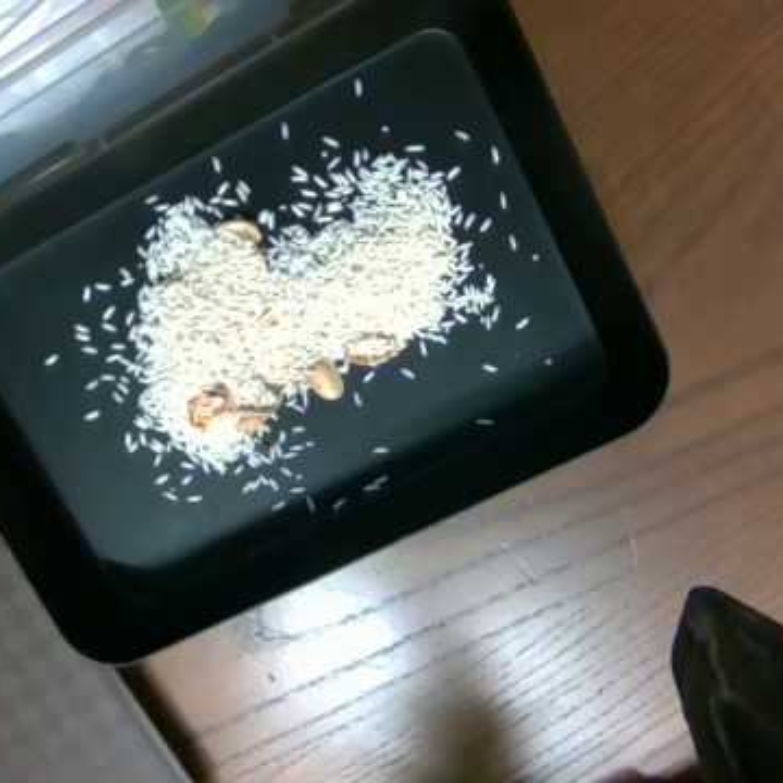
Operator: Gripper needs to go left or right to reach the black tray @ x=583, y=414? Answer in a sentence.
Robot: For alignment with the black tray @ x=583, y=414, the direction of travel is right.
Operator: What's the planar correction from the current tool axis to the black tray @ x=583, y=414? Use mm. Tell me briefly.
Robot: Shift 112 millimetres right and 64 millimetres down.
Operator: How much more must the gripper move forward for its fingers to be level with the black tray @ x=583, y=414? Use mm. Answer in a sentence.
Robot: The remaining forward travel before the fingers are even with the black tray @ x=583, y=414 is 198 millimetres.
